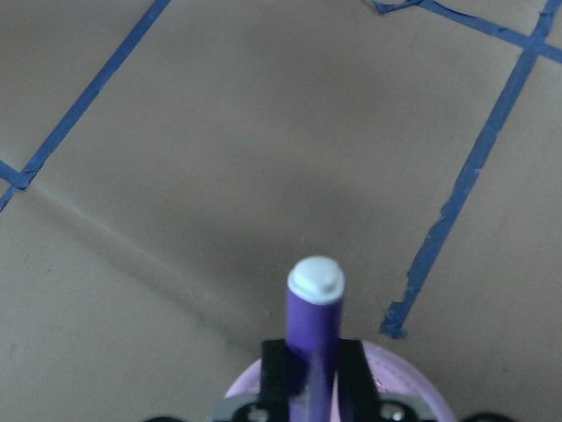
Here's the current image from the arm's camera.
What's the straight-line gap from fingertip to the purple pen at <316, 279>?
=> 4.0 centimeters
